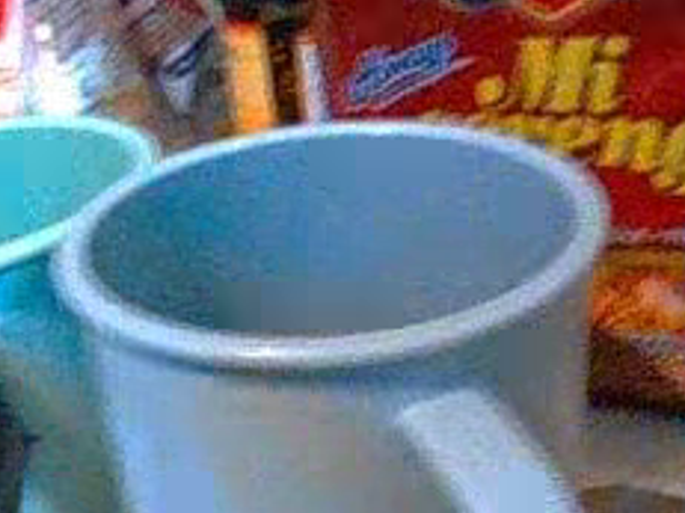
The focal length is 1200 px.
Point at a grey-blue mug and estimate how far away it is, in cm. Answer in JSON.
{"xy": [351, 428], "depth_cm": 15.2}
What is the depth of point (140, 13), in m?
0.381
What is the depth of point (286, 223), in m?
0.218
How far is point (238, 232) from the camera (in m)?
0.216
